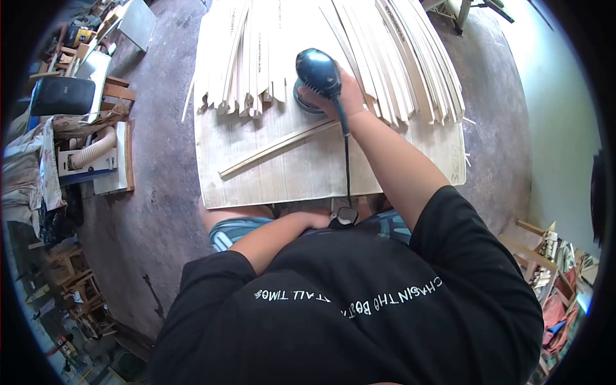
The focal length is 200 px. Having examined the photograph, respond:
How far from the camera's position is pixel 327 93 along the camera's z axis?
306 mm

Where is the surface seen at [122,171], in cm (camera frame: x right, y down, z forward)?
(-147.8, -22.7, 110.1)

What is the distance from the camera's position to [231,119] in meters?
0.457

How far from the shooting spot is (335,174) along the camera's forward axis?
461mm

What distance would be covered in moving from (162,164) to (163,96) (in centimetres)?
52.0

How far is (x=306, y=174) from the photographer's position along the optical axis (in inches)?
18.45

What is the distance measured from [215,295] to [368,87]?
0.499 meters

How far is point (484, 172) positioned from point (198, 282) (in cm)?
158.7

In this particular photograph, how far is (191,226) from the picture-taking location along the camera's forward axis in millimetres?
1157

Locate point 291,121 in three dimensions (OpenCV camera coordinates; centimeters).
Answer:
(-2.8, -18.5, 44.9)

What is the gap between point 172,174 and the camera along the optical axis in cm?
113.1

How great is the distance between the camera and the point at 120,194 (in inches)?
47.79

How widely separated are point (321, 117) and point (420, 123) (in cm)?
25.8

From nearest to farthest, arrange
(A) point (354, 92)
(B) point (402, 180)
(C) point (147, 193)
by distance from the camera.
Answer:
(B) point (402, 180)
(A) point (354, 92)
(C) point (147, 193)

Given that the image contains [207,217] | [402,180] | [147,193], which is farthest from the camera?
[147,193]

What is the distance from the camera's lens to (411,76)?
1.188 feet

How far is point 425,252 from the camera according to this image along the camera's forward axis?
0.212 metres

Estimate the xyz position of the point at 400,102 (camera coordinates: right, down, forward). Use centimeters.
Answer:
(22.8, -22.5, 38.2)

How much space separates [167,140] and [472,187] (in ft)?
6.763

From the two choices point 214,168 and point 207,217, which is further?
point 207,217

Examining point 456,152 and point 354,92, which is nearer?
point 354,92

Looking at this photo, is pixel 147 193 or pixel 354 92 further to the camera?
pixel 147 193

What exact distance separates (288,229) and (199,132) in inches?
14.36
